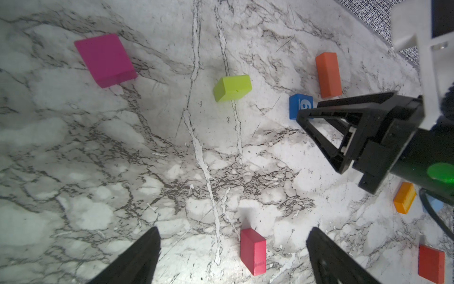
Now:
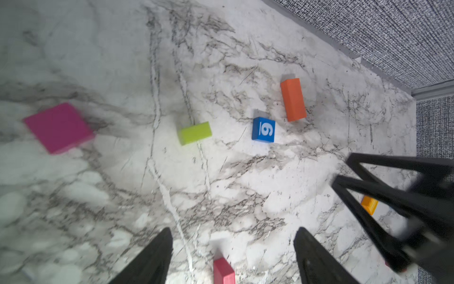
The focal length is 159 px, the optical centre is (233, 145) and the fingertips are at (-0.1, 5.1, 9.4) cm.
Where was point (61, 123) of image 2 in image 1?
[109, 53]
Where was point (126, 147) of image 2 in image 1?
[164, 94]
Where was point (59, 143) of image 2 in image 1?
[104, 73]
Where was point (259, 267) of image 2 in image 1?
[286, 248]
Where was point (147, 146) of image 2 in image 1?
[184, 96]
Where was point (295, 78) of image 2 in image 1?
[332, 53]
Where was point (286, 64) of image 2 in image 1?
[322, 40]
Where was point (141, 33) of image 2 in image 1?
out of view
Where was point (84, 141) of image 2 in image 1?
[126, 79]
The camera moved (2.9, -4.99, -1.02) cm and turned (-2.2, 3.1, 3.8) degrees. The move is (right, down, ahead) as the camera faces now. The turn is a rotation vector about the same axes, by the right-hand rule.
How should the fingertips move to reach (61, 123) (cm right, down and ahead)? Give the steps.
In image 1: (109, 53)
Lens distortion: small
Corrected for the turn = (109, 53) rotated by (2.2, -3.1, -3.8) degrees = (85, 49)
Shift in y = 49 - 123 = -74 px
Pixels from centre = 49 - 145 = -96 px
Depth = (focal length * move down - pixels from centre * move ahead) / shift = (159 * (-4.99) - (-96) * (-1.02)) / (-74) = (-793.41 - 97.92) / (-74) = -891.33 / (-74) = 12.0 cm
Right of the camera = (x - centre x) * depth / focal length = (61 - 233) * 12.0 / 159 = -13.0 cm
Down from the camera = (y - centre y) * depth / focal length = (123 - 145) * 12.0 / 159 = -1.7 cm
From the fingertips = (right, down, depth) - fingertips = (-13.0, -1.7, 12.0) - (-0.1, 5.1, 9.4) = (-12.9, -6.8, 2.6) cm
Between the fingers? no
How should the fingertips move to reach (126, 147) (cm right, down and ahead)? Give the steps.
In image 1: (164, 94)
Lens distortion: small
Corrected for the turn = (164, 94) rotated by (2.2, -3.1, -3.8) degrees = (149, 91)
Shift in y = 91 - 147 = -56 px
Pixels from centre = 91 - 145 = -54 px
Depth = (focal length * move down - pixels from centre * move ahead) / shift = (159 * (-4.99) - (-54) * (-1.02)) / (-56) = (-793.41 - 55.08) / (-56) = -848.49 / (-56) = 15.2 cm
Right of the camera = (x - centre x) * depth / focal length = (126 - 233) * 15.2 / 159 = -10.2 cm
Down from the camera = (y - centre y) * depth / focal length = (147 - 145) * 15.2 / 159 = 0.2 cm
From the fingertips = (right, down, depth) - fingertips = (-10.2, 0.2, 15.2) - (-0.1, 5.1, 9.4) = (-10.1, -4.9, 5.8) cm
Between the fingers? no
